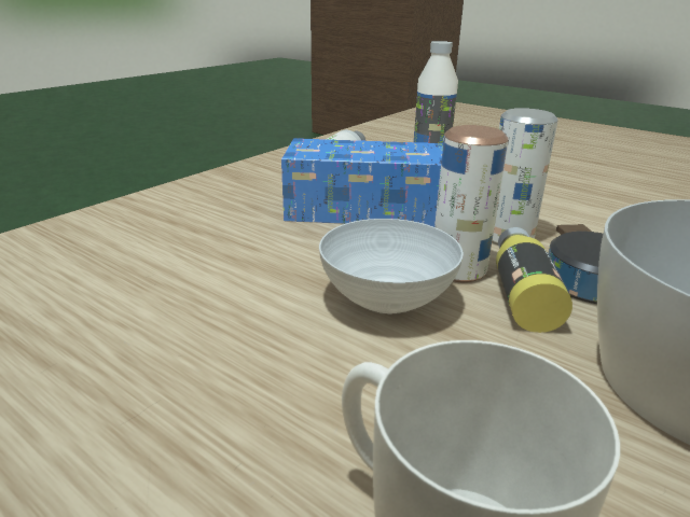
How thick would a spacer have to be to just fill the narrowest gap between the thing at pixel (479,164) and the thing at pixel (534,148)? 1.9 inches
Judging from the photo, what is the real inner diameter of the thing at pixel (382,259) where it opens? 4.5 inches
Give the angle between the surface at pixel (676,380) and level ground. 78 deg
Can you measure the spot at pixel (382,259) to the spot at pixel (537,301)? 5.6 inches
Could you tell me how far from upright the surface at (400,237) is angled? 22 deg
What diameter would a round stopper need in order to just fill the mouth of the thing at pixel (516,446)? 3.5 inches
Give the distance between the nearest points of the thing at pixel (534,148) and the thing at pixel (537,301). 1.1 inches
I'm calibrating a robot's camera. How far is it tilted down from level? 28 deg
